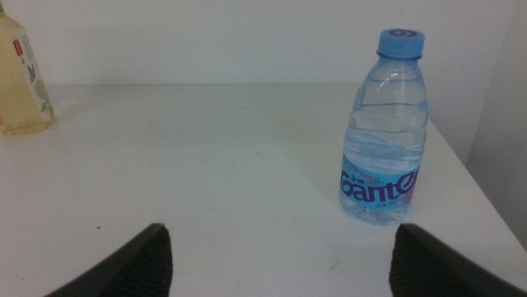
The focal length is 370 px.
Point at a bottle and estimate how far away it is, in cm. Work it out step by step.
Pixel: (389, 115)
Opposite edges: (373, 223), (400, 29)
Size in pixels = sqrt((400 - 373)^2 + (223 - 29)^2) = 196 px
Actual size: about 16.6 cm
Depth = focal length * actual size / size in pixels = 370 * 16.6 / 196 = 31.3 cm
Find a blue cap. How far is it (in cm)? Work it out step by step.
Pixel: (401, 41)
Opposite edges: (380, 41), (422, 46)
Size in pixels = sqrt((422 - 380)^2 + (46 - 41)^2) = 42 px
Actual size: about 2.9 cm
Depth = focal length * actual size / size in pixels = 370 * 2.9 / 42 = 25.5 cm
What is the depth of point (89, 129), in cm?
50.1
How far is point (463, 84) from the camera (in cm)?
63.6
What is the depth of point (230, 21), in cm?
58.7
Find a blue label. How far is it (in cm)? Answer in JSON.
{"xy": [380, 190], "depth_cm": 31.3}
